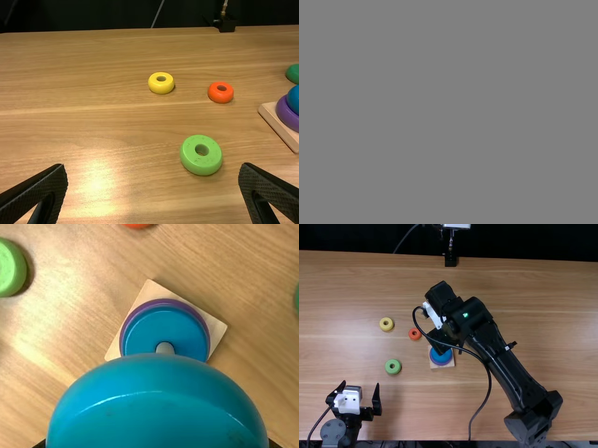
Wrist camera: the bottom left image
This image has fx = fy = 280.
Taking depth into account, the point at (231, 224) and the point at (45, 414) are two hundred sixty millimetres apart.
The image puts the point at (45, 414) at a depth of two hundred ninety-four millimetres.
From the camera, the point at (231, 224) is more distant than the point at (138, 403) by one hundred eighty-eight millimetres.
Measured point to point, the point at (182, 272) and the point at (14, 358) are one hundred eighty-seven millimetres apart.
